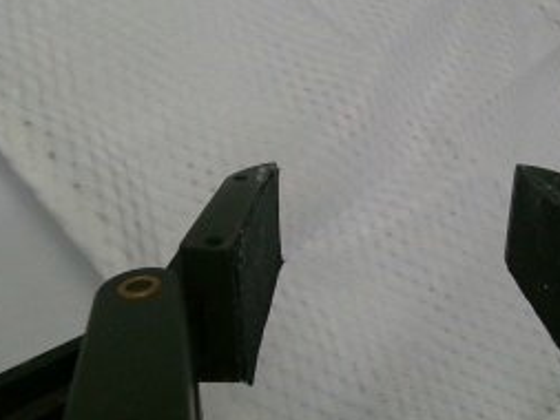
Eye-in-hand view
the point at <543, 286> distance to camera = 8.6 cm
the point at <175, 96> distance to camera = 18.9 cm
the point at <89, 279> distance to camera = 16.2 cm
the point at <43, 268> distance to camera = 16.1 cm
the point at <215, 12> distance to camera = 20.7 cm
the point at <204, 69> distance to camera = 19.6 cm
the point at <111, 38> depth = 19.3 cm
